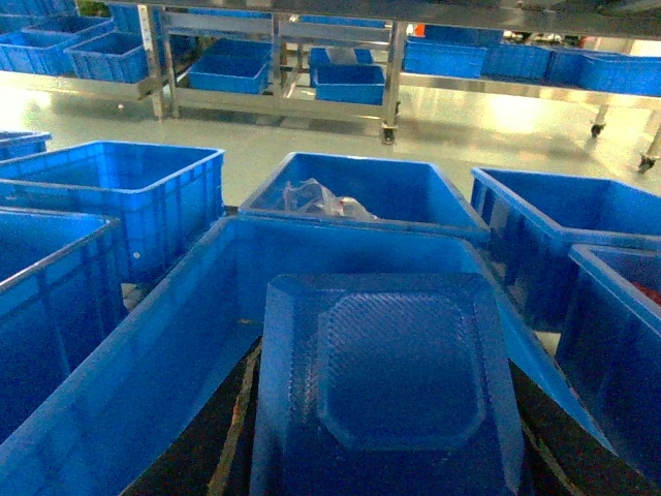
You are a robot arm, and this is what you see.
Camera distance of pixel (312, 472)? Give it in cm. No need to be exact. It's about 6 cm away.
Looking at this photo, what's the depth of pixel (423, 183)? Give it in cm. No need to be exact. About 97 cm.
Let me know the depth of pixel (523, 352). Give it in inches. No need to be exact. Roughly 13 in.
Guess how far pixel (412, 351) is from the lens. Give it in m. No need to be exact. Pixel (412, 351) sits about 0.07 m away.
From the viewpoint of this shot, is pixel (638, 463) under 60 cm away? yes
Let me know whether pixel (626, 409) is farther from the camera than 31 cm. yes
